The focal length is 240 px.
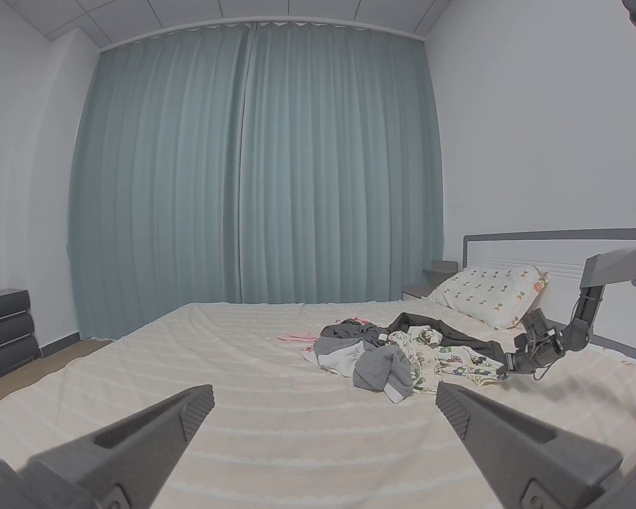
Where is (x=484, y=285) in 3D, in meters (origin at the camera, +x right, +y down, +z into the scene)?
(0.924, 0.164, 1.144)

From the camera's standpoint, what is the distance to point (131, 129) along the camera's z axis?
158.8 cm

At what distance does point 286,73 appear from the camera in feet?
5.648

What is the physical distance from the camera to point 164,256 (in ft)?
5.485

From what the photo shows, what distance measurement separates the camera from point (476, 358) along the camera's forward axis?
23.47 inches

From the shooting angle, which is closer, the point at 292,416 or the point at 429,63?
the point at 292,416

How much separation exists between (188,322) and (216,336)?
1.002 ft

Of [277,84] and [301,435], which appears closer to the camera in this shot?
[301,435]

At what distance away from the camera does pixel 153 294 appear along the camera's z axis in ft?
5.482

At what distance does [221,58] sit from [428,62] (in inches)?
75.40

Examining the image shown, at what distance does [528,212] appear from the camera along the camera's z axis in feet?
3.310

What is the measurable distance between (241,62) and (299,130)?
0.848 m

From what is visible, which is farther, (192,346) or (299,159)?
(299,159)

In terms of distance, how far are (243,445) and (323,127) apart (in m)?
1.969

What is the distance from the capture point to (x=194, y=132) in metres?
1.655

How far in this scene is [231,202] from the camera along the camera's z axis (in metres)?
1.714

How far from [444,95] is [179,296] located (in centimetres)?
276.2

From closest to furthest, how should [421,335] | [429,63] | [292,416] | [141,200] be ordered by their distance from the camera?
[292,416] < [421,335] < [141,200] < [429,63]

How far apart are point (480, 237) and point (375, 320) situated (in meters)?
0.967

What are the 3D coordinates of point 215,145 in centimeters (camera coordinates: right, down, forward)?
(-79.0, -84.7, 167.8)

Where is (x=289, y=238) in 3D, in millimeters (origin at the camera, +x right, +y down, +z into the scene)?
(-210, -122, 1768)

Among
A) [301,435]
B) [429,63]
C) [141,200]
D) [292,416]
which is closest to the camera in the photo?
[301,435]

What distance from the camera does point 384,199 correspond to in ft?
6.038
